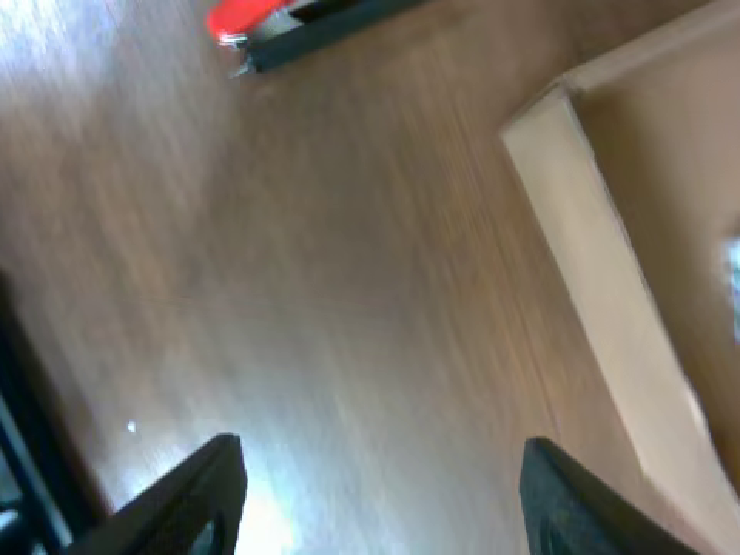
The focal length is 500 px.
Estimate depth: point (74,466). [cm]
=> 27.7 centimetres.
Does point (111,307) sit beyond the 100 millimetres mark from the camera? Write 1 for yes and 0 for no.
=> 1
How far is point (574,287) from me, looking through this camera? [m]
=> Looks like 0.230 metres.
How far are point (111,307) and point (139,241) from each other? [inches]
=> Just about 1.5 inches.
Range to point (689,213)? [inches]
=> Close to 9.4 inches.
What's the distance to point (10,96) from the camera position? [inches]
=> It's about 9.9 inches away.
